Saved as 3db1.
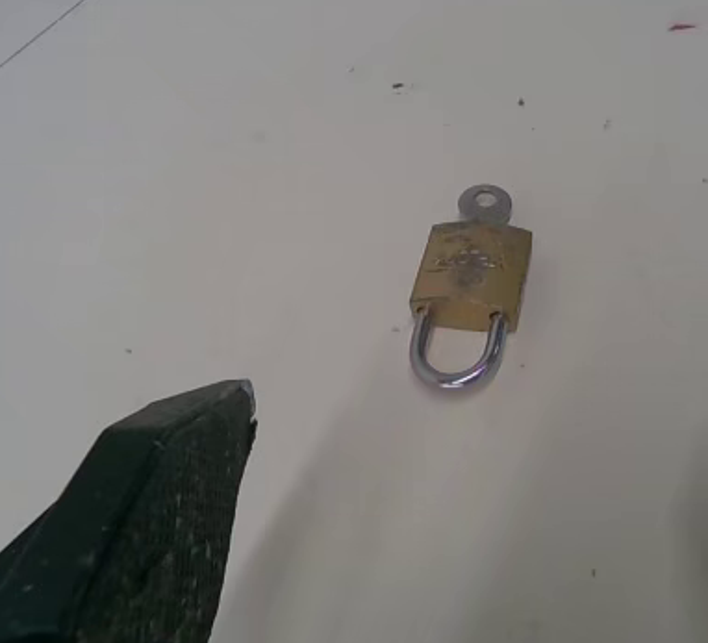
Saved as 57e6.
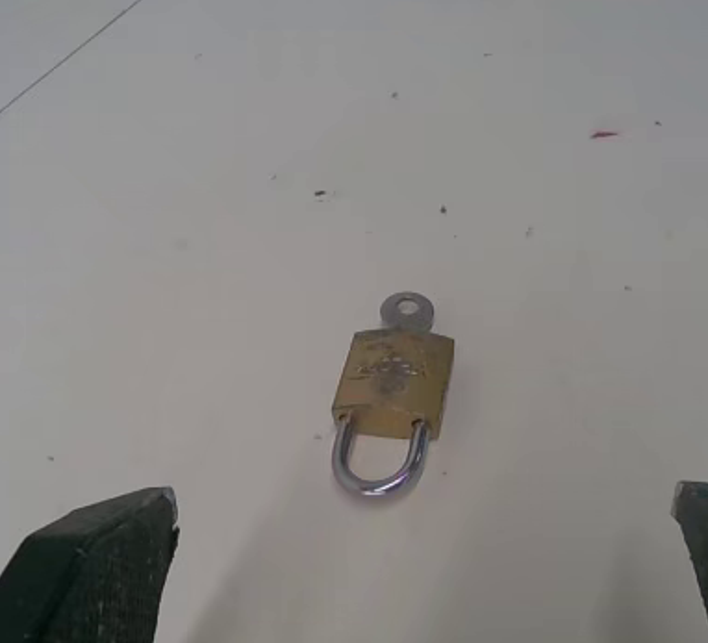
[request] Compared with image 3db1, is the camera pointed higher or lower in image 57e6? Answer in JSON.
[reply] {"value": "higher"}
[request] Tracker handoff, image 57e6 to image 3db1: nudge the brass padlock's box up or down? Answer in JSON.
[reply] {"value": "up"}
